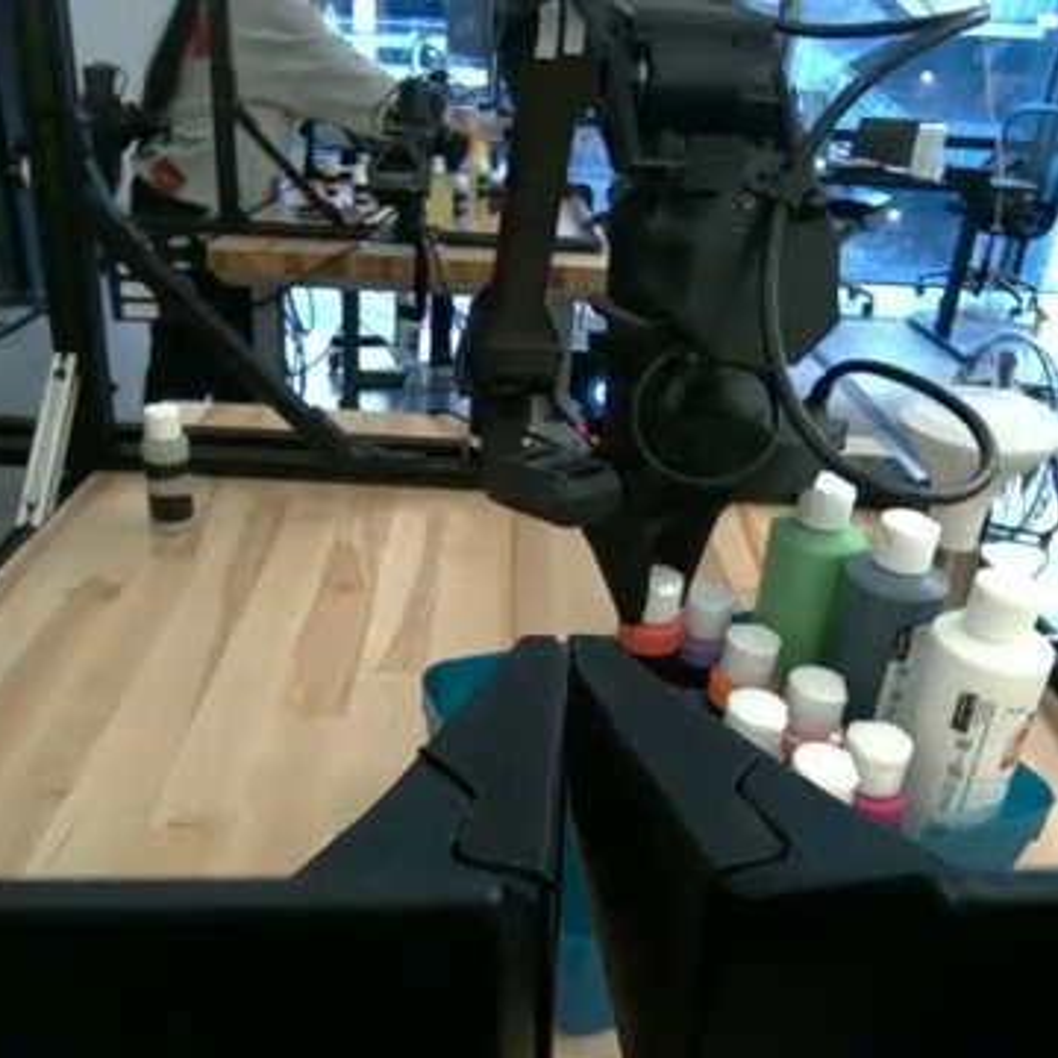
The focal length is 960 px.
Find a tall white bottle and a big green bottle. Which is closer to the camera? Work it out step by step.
Tall white bottle: at (988, 659), depth ≈ 39.3 cm
Big green bottle: at (812, 545), depth ≈ 48.0 cm
Depths: 39.3 < 48.0
Closer: tall white bottle
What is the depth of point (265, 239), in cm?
176.0
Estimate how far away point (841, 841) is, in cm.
6.2
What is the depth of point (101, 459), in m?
0.834
